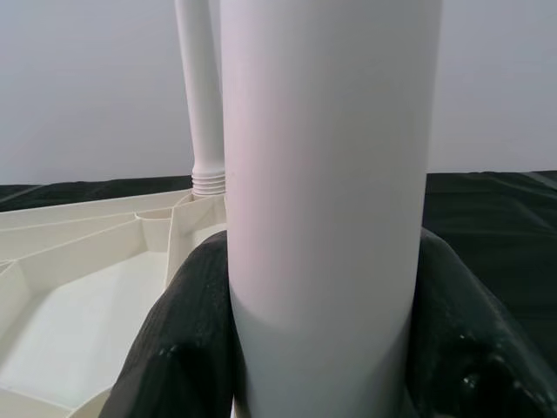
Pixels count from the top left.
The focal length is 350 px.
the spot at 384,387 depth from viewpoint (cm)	6.4
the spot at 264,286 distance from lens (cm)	6.0
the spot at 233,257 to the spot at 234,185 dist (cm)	1.3
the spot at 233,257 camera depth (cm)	6.4
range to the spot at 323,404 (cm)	6.2
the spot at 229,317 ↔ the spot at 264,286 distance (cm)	1.0
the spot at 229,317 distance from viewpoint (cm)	6.4
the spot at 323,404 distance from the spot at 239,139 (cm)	4.9
